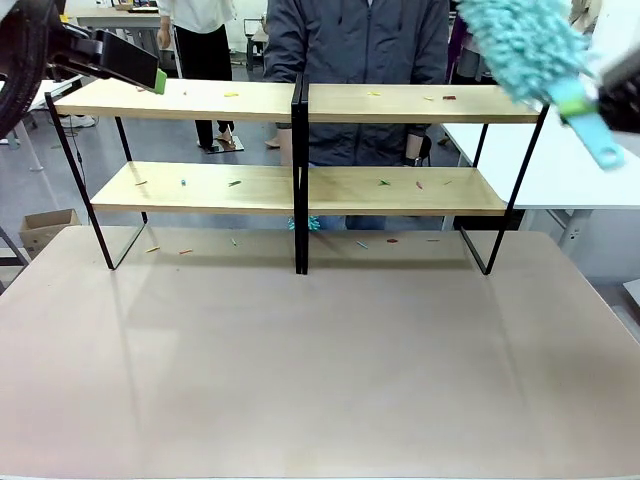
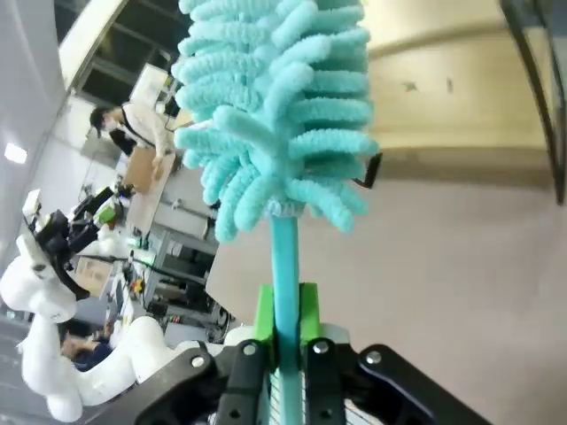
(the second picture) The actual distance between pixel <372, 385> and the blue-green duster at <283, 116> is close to 85 millimeters.
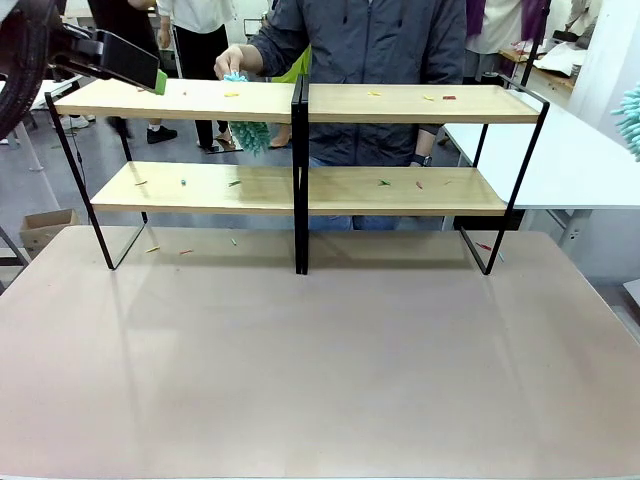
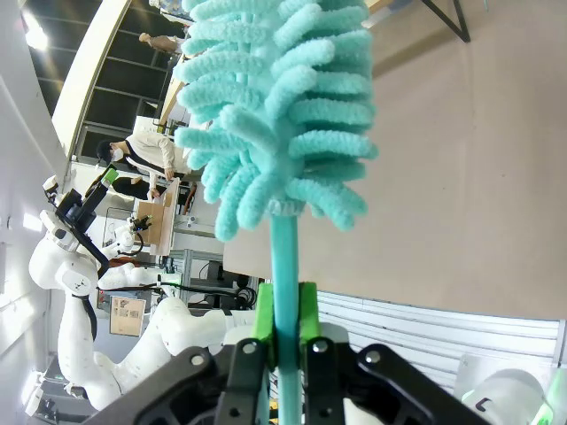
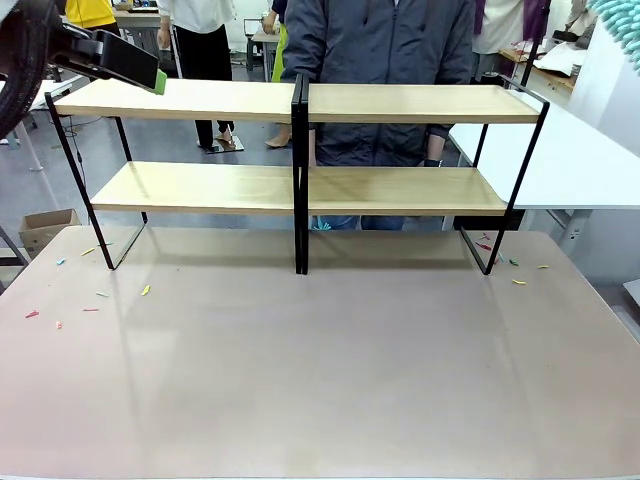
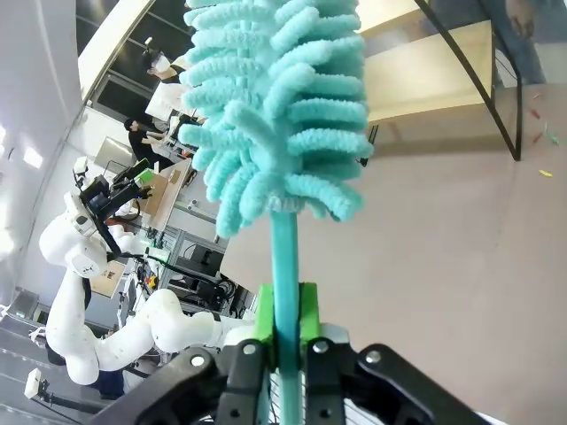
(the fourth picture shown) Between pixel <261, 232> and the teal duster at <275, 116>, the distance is 855 millimeters.
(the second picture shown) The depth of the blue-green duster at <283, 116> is 90 millimeters.
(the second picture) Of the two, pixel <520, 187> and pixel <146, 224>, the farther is pixel <146, 224>.
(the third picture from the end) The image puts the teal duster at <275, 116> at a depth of 92 millimeters.
